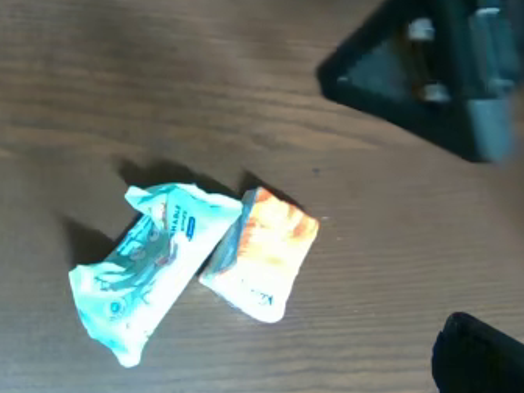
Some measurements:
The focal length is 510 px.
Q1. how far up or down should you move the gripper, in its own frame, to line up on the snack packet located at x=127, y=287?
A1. You'd move 12.5 cm down.

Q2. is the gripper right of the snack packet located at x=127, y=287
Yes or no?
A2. yes

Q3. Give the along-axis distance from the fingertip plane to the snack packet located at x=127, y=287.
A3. 16.3 cm more.

